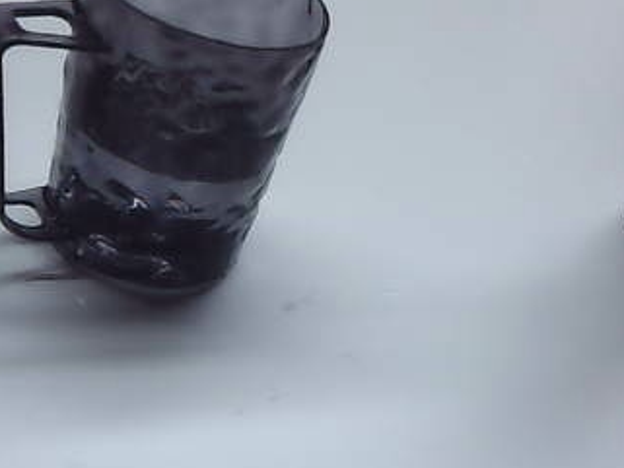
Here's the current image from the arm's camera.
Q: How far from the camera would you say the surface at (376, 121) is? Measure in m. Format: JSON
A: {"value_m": 0.452}
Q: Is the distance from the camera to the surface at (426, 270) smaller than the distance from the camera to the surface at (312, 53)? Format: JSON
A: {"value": false}
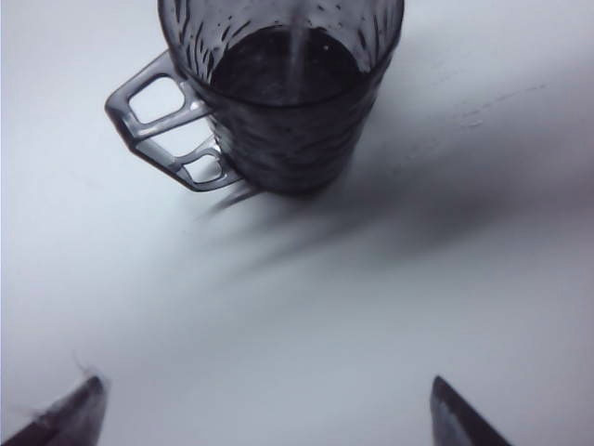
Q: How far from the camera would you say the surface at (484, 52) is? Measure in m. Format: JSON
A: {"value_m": 0.237}
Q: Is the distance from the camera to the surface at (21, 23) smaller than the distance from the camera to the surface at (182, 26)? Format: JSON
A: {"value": false}
